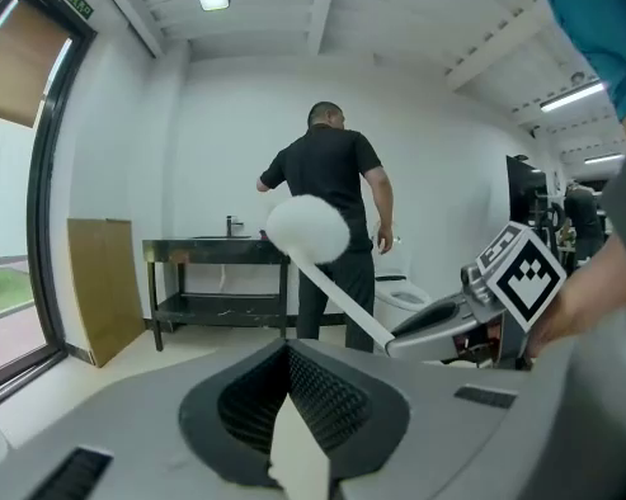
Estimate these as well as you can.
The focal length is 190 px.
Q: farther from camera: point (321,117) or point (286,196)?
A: point (286,196)
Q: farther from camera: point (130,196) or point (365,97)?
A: point (365,97)
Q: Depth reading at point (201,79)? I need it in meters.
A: 1.3 m
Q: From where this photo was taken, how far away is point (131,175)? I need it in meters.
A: 1.1 m
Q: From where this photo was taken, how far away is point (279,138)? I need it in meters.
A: 1.5 m
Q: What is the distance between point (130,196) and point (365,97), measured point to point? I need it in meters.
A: 2.4 m
